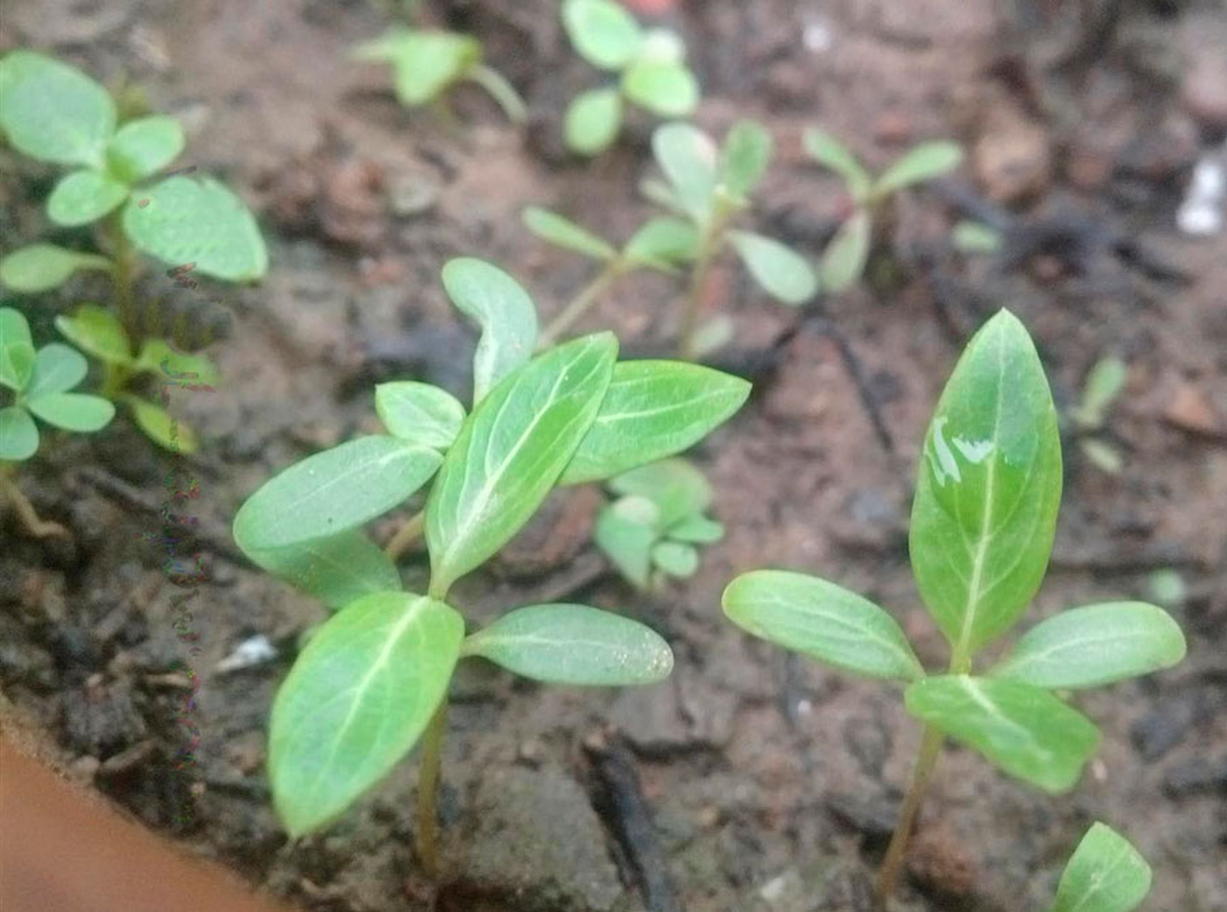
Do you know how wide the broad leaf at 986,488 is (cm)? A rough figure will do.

1

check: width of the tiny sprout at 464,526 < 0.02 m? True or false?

False.

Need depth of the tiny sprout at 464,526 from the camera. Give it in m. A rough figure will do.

0.12

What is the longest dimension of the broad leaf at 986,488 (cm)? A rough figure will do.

2

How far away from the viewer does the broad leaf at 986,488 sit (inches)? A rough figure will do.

5

